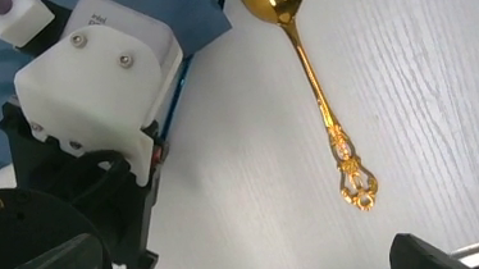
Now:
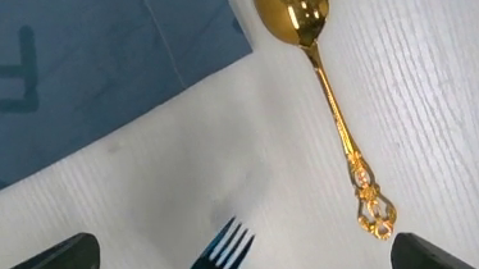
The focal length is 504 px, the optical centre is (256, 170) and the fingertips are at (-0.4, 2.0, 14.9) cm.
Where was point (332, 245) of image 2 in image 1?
[316, 216]
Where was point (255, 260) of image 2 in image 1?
[240, 232]
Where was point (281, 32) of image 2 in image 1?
[259, 10]
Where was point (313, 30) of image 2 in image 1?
[290, 7]
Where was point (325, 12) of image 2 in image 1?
out of view
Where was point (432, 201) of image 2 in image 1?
[412, 172]
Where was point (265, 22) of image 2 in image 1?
[244, 0]
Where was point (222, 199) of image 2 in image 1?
[207, 173]
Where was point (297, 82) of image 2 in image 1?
[277, 59]
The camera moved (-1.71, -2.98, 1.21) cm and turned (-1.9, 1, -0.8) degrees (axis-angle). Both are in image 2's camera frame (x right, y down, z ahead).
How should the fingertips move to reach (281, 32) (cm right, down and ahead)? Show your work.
Same point in image 1: (259, 10)
Lens distortion: small
With the camera's turn undone = (259, 10) rotated by (1.9, -1, 0.8) degrees = (253, -9)
Shift in y = -9 - 32 = -41 px
Pixels from centre = -9 - 170 = -179 px
Depth = (focal length * move down - pixels from centre * move ahead) / shift = (504 * (-2.98) - (-179) * 1.21) / (-41) = (-1501.92 - (-216.59)) / (-41) = -1285.33 / (-41) = 31.3 cm
Right of the camera = (x - centre x) * depth / focal length = (281 - 256) * 31.3 / 504 = 1.6 cm
Down from the camera = (y - centre y) * depth / focal length = (32 - 170) * 31.3 / 504 = -8.6 cm
From the fingertips = (right, down, depth) - fingertips = (1.6, -8.6, 31.3) - (-0.4, 2.0, 14.9) = (2.0, -10.6, 16.4) cm
Would closing now pinch that exact spot? no
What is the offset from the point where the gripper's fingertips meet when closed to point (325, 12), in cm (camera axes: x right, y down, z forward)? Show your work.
Same point in image 1: out of view, so can't triangulate
Estimated depth: about 30.2 cm
Right of the camera = (x - centre x) * depth / focal length = (325 - 256) * 30.2 / 504 = 4.1 cm
Down from the camera = (y - centre y) * depth / focal length = (12 - 170) * 30.2 / 504 = -9.5 cm
From the fingertips = (right, down, depth) - fingertips = (4.1, -9.5, 30.2) - (-0.4, 2.0, 14.9) = (4.5, -11.5, 15.3) cm
Would closing now pinch that exact spot? no
